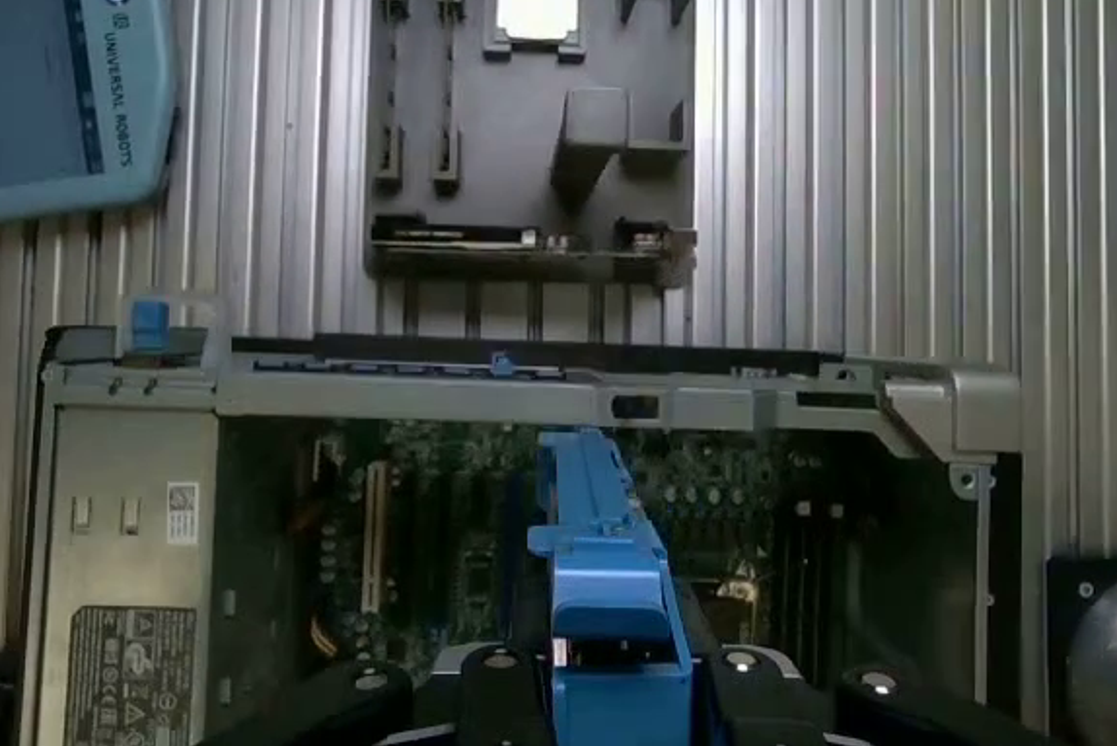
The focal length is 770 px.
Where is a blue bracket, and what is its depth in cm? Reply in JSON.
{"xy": [627, 711], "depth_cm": 10.0}
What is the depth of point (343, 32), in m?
0.488
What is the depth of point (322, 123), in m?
0.484
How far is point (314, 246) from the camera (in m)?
0.480
